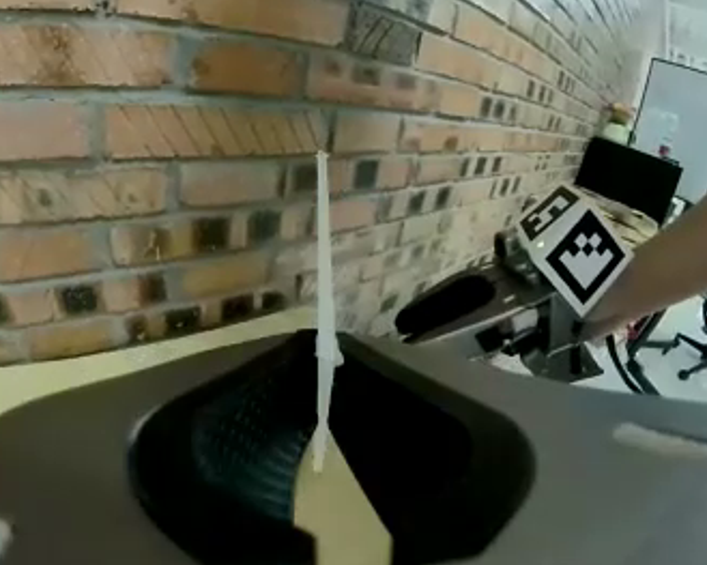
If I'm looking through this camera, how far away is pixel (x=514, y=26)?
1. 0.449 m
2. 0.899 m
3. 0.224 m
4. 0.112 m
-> 1.
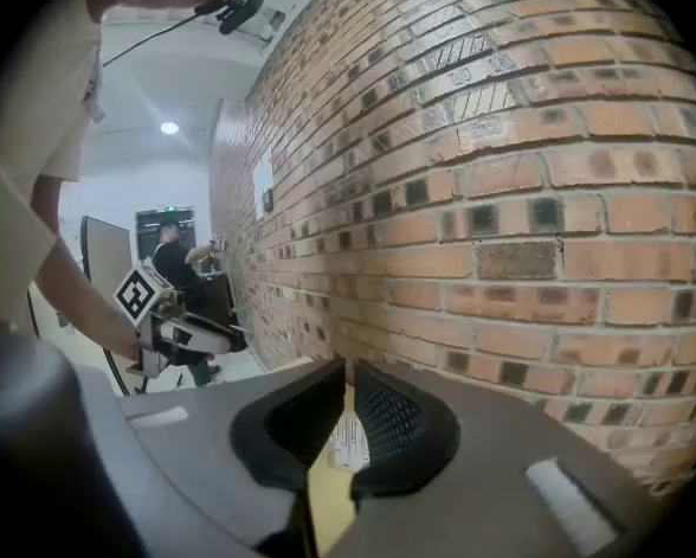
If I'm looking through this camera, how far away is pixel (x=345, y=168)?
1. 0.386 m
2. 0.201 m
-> 1.
